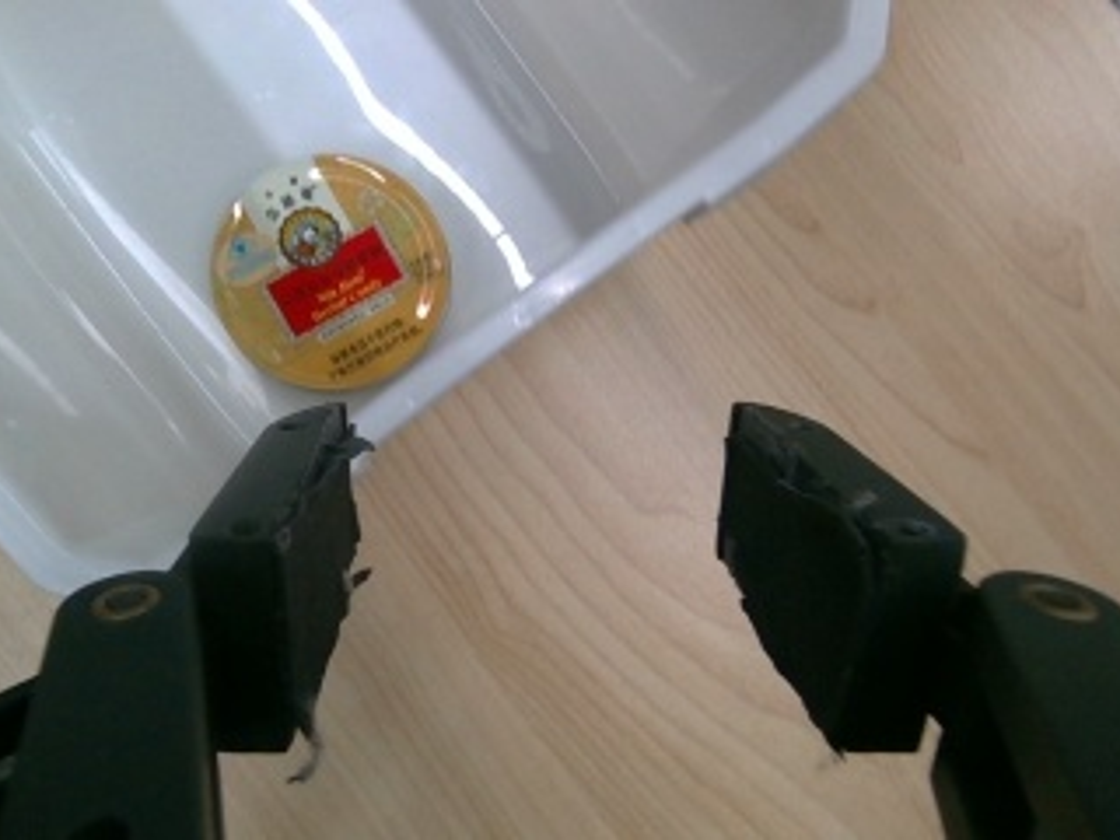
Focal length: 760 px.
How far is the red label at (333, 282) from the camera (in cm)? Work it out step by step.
Physical size ≈ 3.6 cm
Opposite edges: (280, 312), (387, 253)
Size in the image = √((387 - 280)² + (312 - 253)²) = 122 px
Distance from the camera = focal length × physical size / size in the image = 760 × 3.6 / 122 = 22.4 cm
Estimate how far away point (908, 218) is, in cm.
26.2
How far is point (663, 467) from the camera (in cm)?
25.5
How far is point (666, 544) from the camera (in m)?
0.26
